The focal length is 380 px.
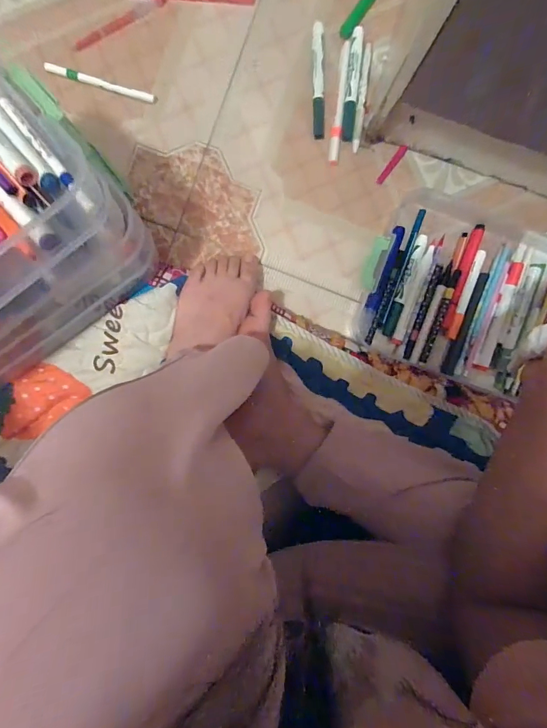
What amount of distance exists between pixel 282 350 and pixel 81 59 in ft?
1.499

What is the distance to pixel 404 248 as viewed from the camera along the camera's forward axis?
502 millimetres

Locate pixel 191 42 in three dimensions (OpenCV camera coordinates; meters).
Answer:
(-0.105, -0.414, 0.485)

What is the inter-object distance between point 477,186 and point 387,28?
0.236 meters

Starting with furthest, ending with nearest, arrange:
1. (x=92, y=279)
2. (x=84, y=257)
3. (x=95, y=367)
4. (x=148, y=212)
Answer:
(x=148, y=212)
(x=95, y=367)
(x=92, y=279)
(x=84, y=257)

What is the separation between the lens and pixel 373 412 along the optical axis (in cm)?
46.8

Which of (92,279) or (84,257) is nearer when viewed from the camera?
(84,257)

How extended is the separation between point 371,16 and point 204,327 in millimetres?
465

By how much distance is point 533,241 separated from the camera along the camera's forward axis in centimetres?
51.7

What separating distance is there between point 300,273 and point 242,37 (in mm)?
311

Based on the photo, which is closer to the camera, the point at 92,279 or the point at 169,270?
the point at 92,279

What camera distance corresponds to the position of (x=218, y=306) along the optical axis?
0.439m

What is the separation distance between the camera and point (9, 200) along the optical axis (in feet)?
0.968

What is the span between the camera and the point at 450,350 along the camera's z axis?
1.689ft

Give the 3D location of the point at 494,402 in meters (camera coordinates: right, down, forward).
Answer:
(0.283, 0.049, 0.484)

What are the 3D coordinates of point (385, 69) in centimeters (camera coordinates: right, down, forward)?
(14.7, -38.6, 49.4)

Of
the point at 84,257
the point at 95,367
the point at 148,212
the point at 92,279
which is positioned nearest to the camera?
the point at 84,257

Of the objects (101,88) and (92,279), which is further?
(101,88)

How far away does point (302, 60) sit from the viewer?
1.600 ft

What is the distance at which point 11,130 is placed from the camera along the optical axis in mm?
310

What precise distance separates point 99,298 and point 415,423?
1.305ft

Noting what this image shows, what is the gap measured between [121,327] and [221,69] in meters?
0.360

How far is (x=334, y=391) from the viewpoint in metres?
0.462
